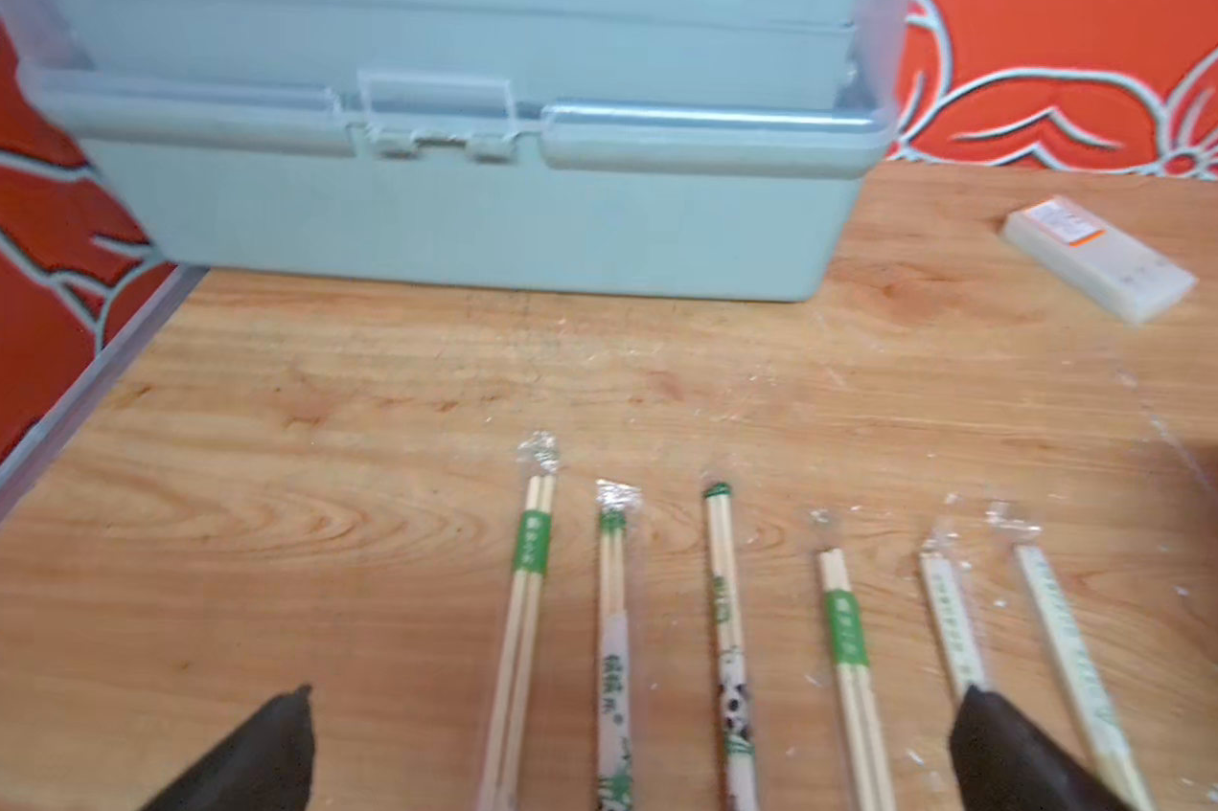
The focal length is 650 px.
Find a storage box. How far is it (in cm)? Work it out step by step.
Location: (505, 43)
Opposite edges: (16, 42), (899, 53)
Size in the image = √((899 - 16)² + (53 - 42)²) = 883 px
Physical size ≈ 41.7 cm
Distance from the camera = focal length × physical size / size in the image = 650 × 41.7 / 883 = 30.7 cm
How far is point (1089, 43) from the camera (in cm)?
45.7
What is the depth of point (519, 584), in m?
0.266
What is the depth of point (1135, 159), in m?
0.504
